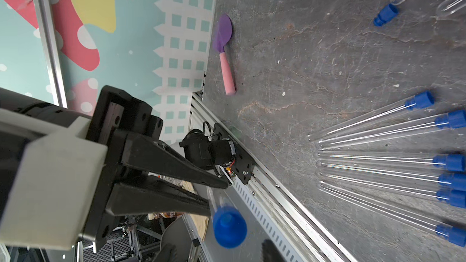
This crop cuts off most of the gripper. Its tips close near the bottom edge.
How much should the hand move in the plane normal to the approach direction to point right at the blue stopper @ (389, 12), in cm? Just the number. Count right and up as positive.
[19.4, 10.9]
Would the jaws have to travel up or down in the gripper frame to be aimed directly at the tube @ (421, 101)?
up
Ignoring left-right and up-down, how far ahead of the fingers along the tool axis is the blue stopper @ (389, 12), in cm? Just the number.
20.7
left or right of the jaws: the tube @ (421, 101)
right
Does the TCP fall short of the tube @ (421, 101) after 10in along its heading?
nope
